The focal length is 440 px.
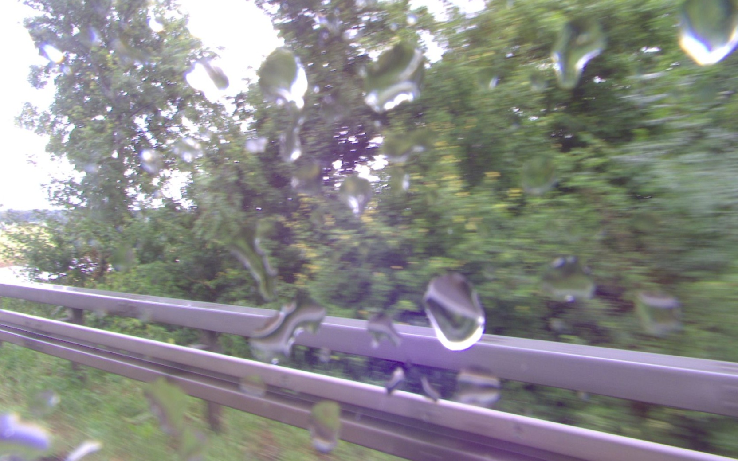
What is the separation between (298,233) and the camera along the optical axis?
595 cm

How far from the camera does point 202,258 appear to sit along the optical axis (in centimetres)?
661

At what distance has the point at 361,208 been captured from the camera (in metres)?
5.00

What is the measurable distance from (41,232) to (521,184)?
29.1 ft

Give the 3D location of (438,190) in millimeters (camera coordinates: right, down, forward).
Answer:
(744, -407, 4642)

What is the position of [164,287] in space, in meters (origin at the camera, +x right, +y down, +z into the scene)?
(-3.36, 0.91, 7.12)

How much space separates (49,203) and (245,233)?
546 centimetres

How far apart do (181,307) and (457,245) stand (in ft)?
17.3

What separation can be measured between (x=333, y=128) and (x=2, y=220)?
6.40m

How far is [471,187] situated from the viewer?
5.34 metres

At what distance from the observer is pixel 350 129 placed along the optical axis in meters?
6.17

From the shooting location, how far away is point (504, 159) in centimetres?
488

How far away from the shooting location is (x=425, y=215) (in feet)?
15.4

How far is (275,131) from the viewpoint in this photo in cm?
632

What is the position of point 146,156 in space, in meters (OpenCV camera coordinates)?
(-6.06, -1.94, 11.77)

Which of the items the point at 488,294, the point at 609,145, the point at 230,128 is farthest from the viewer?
the point at 230,128

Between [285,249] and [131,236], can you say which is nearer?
[285,249]

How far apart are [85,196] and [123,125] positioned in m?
2.20

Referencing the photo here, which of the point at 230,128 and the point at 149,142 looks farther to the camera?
the point at 149,142

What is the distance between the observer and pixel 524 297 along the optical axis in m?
3.91

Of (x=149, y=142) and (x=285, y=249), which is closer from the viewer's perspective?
(x=285, y=249)

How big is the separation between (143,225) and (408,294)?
503 cm

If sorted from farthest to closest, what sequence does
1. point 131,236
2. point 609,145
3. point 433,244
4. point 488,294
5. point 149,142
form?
point 149,142, point 131,236, point 609,145, point 433,244, point 488,294
